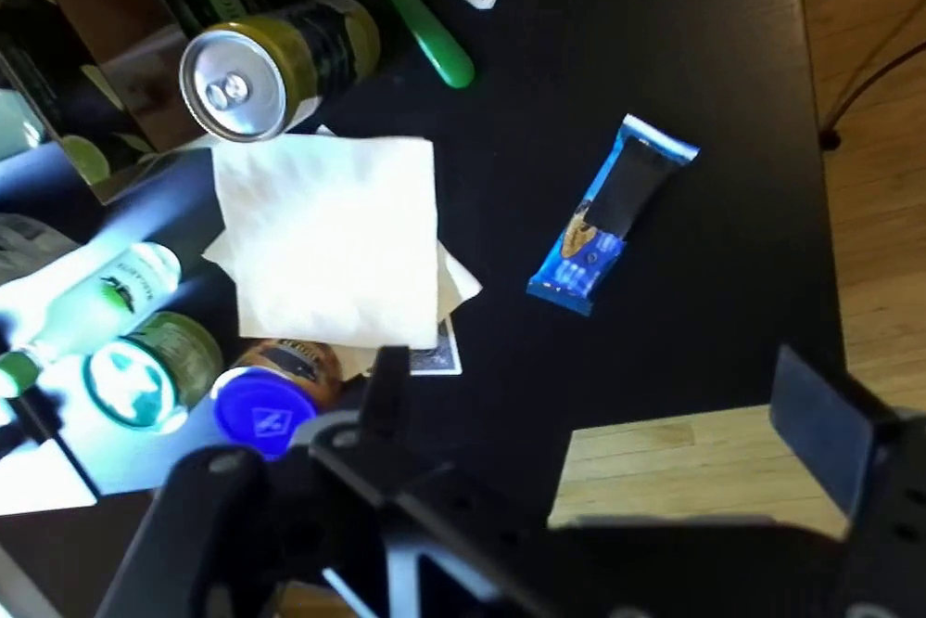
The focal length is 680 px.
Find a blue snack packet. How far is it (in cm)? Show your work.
Position in the image: (609, 214)
Endpoints: (560, 307), (663, 131)
Span in the image = √((663 − 560)² + (307 − 131)²) = 204 px
Real span ≈ 14.4 cm
Depth = focal length × real span ÷ span in the image = 680 × 14.4 ÷ 204 = 48.0 cm
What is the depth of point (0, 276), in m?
0.504
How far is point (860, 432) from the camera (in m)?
0.126
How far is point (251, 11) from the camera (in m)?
0.414
